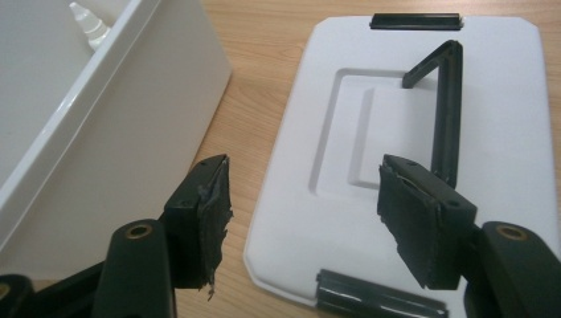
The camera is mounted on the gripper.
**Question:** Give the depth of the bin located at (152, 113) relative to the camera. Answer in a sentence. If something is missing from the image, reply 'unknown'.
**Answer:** The bin located at (152, 113) is at a depth of 19.9 cm.

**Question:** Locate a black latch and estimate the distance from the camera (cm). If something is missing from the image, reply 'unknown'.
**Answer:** (416, 21), 23.4 cm

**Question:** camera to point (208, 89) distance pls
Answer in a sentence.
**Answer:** From the viewpoint of this photo, point (208, 89) is 25.7 cm away.

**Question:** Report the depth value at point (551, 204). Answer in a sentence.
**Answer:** The estimated depth of point (551, 204) from the camera is 16.1 cm.

